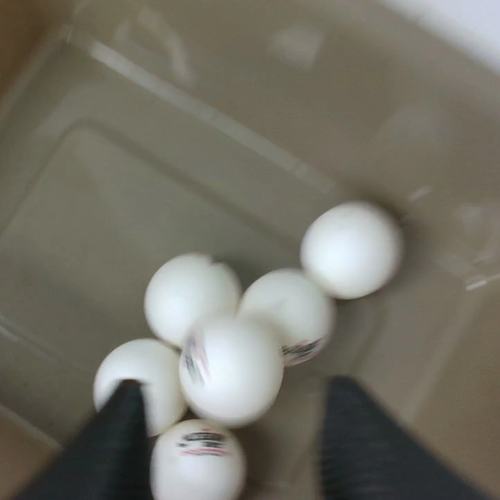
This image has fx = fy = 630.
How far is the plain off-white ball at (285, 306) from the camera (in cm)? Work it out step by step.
True span ≈ 4.1 cm
Edge pixels: (259, 278), (322, 346)
Span in pixels = √((322 - 259)² + (346 - 278)²) = 93 px
Distance from the camera = focal length · true span / span in pixels = 630 · 4.1 / 93 = 27.8 cm
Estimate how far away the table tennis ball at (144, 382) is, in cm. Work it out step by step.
True span ≈ 3.9 cm
Edge pixels: (102, 362), (185, 403)
Span in pixels = √((185 - 102)² + (403 - 362)²) = 93 px
Distance from the camera = focal length · true span / span in pixels = 630 · 3.9 / 93 = 26.4 cm
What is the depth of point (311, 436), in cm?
29.7
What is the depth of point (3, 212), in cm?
30.7
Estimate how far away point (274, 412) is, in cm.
29.8
